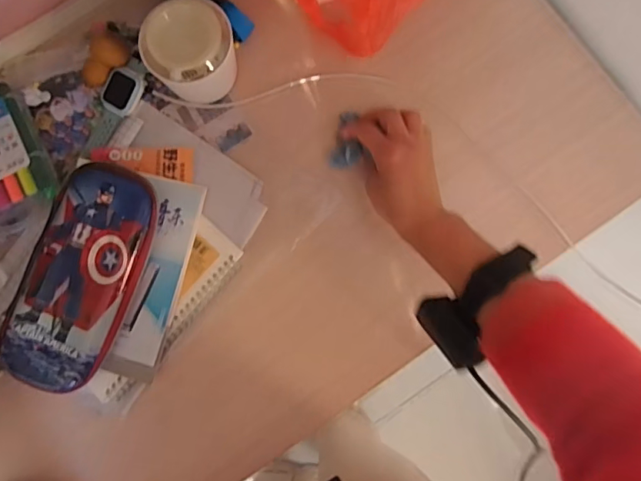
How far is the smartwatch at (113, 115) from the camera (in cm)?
54.7
